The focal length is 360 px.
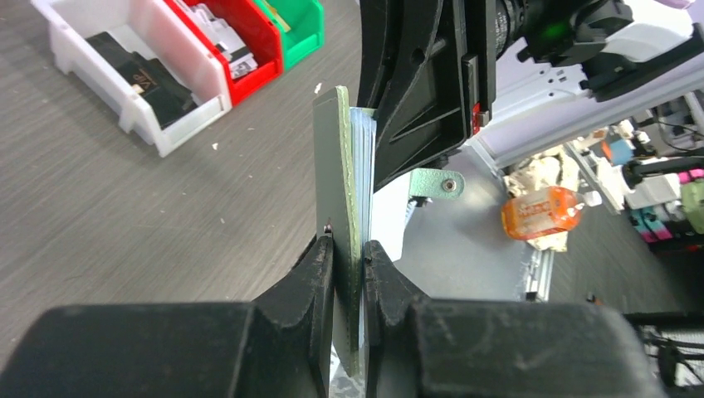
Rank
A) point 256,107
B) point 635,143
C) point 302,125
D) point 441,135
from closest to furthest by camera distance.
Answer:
point 441,135, point 256,107, point 302,125, point 635,143

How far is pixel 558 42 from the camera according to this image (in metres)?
0.269

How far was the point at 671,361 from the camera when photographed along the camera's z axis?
10.373ft

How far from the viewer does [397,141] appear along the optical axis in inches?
7.96

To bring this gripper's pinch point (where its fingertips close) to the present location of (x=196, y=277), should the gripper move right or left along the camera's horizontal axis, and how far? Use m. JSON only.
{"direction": "left", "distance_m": 0.184}

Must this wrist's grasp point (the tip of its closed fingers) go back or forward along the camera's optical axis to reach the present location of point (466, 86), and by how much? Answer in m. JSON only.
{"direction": "forward", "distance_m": 0.054}

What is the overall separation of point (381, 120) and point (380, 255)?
9.6 cm

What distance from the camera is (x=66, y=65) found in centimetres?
39.9

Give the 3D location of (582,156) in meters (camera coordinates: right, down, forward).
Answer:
(0.883, -0.173, 1.362)

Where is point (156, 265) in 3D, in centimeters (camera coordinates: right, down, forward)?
(-22.3, 7.4, 40.7)

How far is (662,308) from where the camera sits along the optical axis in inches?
162.82

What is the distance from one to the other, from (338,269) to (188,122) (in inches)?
15.16

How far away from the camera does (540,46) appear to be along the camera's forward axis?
0.278m

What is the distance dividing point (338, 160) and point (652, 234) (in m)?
5.494

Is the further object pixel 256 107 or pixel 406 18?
pixel 256 107

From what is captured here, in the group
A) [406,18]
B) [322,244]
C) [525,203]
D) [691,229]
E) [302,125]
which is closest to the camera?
[322,244]

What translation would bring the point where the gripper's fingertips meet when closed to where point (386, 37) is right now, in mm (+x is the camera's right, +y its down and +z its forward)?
(21, -107, 45)

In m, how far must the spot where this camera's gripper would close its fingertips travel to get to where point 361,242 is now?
0.023

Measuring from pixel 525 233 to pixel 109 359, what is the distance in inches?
36.31

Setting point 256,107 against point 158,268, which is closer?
point 158,268

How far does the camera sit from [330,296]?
0.391 feet

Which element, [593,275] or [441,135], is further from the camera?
[593,275]

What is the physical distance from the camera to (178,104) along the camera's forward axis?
448 mm

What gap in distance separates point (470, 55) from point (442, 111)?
3.4cm

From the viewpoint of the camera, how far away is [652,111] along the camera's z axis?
0.823 meters

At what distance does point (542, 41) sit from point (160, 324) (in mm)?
323

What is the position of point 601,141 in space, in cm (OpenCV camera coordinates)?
(96.3, -23.2, 137.0)
